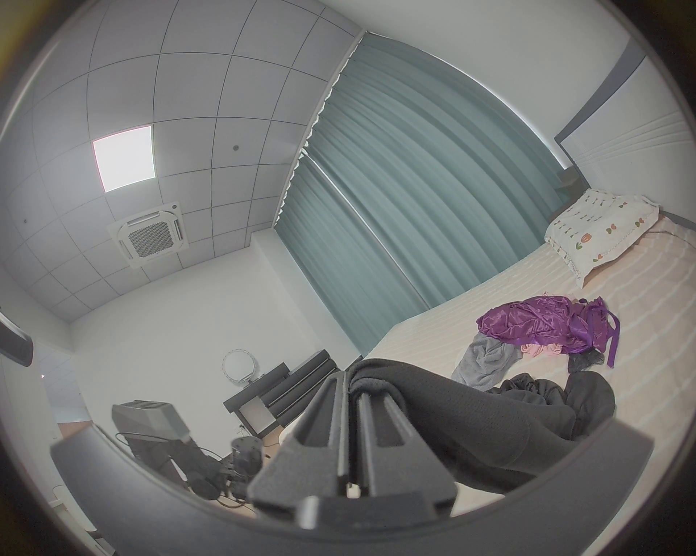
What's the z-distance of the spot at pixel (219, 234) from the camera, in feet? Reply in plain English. The camera is separated from the spot at pixel (219, 234) by 8.5 ft.
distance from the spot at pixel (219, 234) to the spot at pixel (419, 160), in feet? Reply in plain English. Measured point to point, the spot at pixel (219, 234) and the spot at pixel (419, 160) are 9.6 ft apart.
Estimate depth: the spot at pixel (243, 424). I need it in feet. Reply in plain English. The spot at pixel (243, 424) is at a depth of 6.4 ft.
